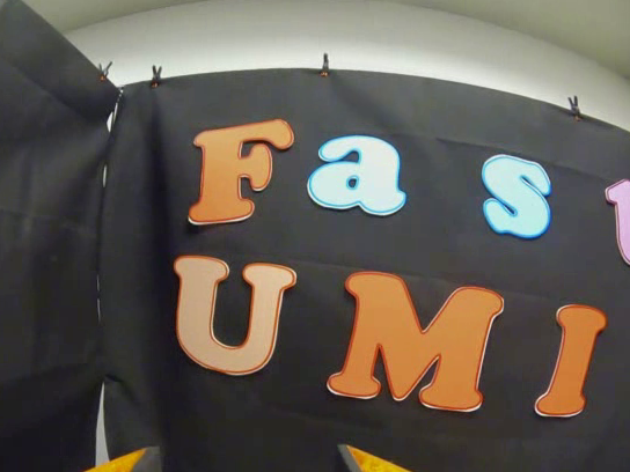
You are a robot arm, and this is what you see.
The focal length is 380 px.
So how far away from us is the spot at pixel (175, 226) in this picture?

Roughly 967 mm.

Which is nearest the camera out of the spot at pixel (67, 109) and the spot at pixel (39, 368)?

The spot at pixel (39, 368).

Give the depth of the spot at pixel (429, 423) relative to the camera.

Roughly 711 mm.

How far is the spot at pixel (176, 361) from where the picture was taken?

Roughly 894 mm.

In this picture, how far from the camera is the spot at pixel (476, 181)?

Roughly 842 mm.

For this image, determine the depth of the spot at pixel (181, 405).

Roughly 865 mm.

